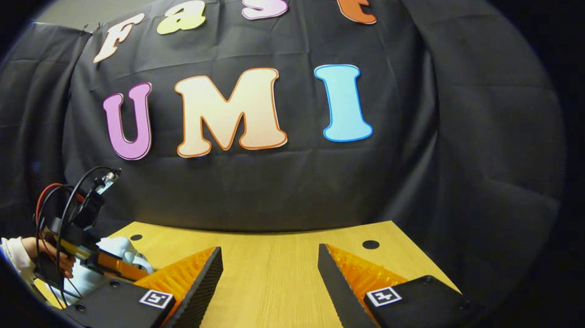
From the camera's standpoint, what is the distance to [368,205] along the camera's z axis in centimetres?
67.1

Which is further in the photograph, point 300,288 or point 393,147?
point 393,147

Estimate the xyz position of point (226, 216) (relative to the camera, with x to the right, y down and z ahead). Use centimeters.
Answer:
(-22.6, 20.7, 63.5)

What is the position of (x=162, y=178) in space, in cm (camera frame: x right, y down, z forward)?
(-45.0, 5.9, 58.1)

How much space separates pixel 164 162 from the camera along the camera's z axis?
0.569m

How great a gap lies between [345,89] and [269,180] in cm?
42.6

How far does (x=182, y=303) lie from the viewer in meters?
0.061

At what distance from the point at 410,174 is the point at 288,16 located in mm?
856

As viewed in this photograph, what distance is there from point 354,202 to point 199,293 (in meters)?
0.644

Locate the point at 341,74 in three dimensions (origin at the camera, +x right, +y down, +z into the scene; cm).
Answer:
(17.7, -34.5, 60.4)

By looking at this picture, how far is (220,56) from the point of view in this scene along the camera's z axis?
57.9 cm

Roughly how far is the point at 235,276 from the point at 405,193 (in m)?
0.671

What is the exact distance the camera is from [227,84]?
580 mm

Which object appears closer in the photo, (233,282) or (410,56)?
(233,282)

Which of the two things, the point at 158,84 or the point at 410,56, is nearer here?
the point at 158,84

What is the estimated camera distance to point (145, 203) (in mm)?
599

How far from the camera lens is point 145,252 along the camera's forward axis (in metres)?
0.464

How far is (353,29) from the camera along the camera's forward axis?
23.70 inches

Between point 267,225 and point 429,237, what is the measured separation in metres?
0.700

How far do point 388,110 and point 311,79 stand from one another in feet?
0.964

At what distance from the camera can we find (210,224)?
643 mm
